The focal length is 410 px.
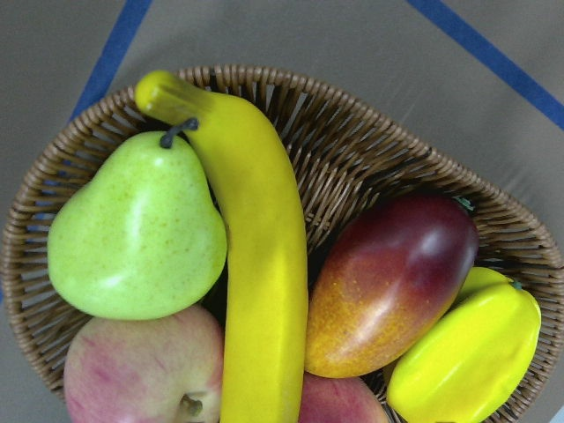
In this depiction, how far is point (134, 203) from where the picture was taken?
0.514ft

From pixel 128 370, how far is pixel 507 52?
24.4 centimetres

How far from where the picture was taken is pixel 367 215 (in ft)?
0.690

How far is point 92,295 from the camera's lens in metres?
0.165

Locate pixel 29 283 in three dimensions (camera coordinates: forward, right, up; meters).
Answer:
(0.206, -0.128, -0.037)

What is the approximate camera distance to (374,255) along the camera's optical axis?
194 mm

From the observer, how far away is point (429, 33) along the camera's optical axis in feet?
0.685

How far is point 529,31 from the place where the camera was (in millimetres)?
212

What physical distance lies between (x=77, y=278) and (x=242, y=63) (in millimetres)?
128

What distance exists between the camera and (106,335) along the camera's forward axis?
0.179 meters

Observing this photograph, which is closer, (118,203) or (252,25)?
(118,203)

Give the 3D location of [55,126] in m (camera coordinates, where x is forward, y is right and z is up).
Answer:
(0.210, -0.117, 0.043)

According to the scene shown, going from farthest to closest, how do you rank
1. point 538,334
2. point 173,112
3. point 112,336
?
point 538,334 > point 112,336 > point 173,112

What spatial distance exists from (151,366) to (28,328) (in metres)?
0.083

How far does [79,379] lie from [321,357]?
0.111m

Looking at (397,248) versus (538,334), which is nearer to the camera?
(397,248)

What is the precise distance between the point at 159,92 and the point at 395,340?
154mm

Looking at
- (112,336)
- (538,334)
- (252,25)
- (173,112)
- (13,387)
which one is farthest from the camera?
(13,387)

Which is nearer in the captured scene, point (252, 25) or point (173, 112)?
point (173, 112)

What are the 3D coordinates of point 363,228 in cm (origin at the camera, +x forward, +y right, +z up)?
(20.4, 4.1, -0.9)

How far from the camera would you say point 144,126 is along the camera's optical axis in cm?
18.7

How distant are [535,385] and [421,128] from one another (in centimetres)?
16.7

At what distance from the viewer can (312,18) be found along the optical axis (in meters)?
0.201
